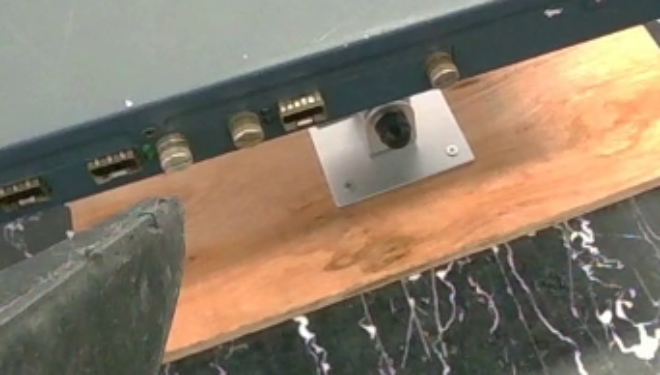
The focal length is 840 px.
- Say which is more distant from the camera: the spot at pixel <404, 70> or the spot at pixel <20, 319>.
- The spot at pixel <404, 70>.
- Quick one: depth of the spot at pixel <110, 356>? In mm, please.
- 125 mm.
- For this image, determine the depth of the spot at pixel <180, 362>. In mm, please.
- 539 mm.
- What's the range from the camera to the spot at pixel <107, 149>? In mm, please.
- 270 mm.
- Please report the distance between the lens and the spot at pixel <203, 254>. In mm, please.
- 564 mm.
- Is it more than 300 mm from the camera to the spot at pixel <606, 267>?
- Yes.
- Estimate the true distance between the spot at pixel <110, 356> and the spot at pixel <20, 319>. In mm, please.
- 28 mm.
- Estimate the real-world distance between the spot at pixel <203, 254> and the spot at pixel <180, 362>. In mm, please.
- 69 mm.
